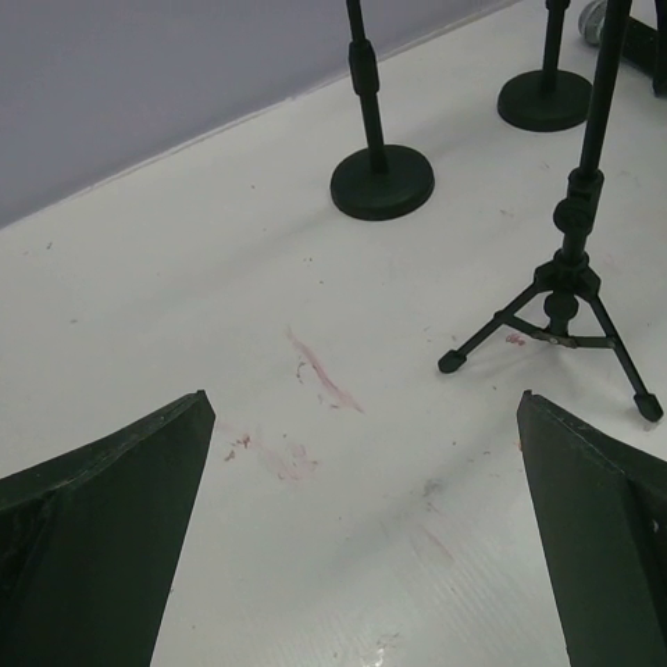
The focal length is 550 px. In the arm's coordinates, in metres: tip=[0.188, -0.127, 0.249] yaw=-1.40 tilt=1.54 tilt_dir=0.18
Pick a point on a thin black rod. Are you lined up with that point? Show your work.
Thin black rod: pixel (607, 49)
Spot straight below the gripper: (428, 606)
Error right in the image ≈ 0.108 m
Error up in the image ≈ 0.178 m
Image right, in the arm's axes = (cos(yaw), sin(yaw)) = (cos(-1.40), sin(-1.40)) = (0.170, -0.985)
Image up, in the arm's axes = (-sin(yaw), cos(yaw)) = (0.985, 0.170)
Move = error right * image right + error up * image up = 0.108 * (0.170, -0.985) + 0.178 * (0.985, 0.170) = (0.194, -0.076) m
Goal = tip + move = (0.188, -0.127) + (0.194, -0.076) = (0.382, -0.203) m
Distance to move = sqrt(0.194^2 + (-0.076)^2) = 0.208 m
Lined up (within 0.02 m)? 0.208 >= 0.02, so no
